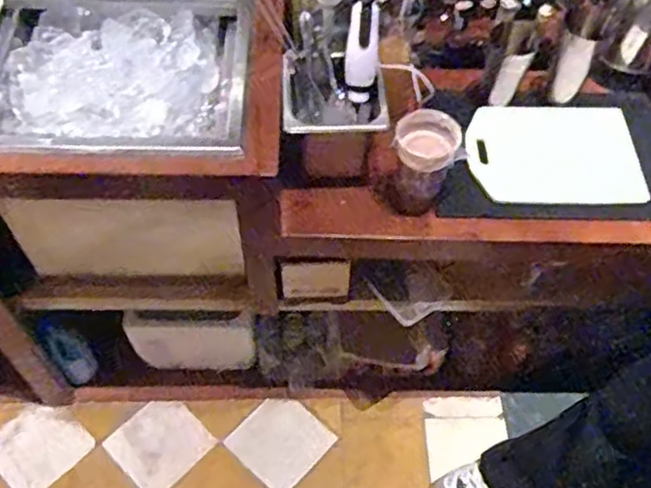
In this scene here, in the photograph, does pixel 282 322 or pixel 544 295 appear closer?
pixel 544 295

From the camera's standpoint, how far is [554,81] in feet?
4.004

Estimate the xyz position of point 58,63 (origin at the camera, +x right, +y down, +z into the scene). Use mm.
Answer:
(-431, -291, 1106)

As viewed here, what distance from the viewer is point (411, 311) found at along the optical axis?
4.193 feet

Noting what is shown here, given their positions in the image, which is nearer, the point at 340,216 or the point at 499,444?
the point at 340,216

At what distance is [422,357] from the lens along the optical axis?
1562mm

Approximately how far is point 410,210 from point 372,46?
0.882 ft

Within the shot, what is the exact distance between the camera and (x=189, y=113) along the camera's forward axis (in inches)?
41.33

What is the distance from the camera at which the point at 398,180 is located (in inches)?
43.75

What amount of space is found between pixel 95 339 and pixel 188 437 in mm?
324

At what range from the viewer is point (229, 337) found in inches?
65.20

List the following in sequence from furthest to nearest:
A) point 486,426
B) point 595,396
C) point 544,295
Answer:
point 486,426, point 595,396, point 544,295

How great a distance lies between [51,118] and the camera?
1.041 metres

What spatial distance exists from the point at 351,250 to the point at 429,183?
17.6cm

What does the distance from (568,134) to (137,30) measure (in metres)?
0.768

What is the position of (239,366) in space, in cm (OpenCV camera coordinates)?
(-21.5, 30.8, 165.9)

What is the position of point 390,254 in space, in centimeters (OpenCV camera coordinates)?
(11.3, 1.9, 115.1)

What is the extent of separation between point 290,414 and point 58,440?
0.547 meters

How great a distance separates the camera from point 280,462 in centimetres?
156.5

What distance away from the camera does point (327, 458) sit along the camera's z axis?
1.570m

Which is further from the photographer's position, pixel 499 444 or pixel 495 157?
pixel 499 444

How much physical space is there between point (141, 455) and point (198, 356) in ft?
0.877

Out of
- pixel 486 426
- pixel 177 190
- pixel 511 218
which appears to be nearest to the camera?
pixel 177 190
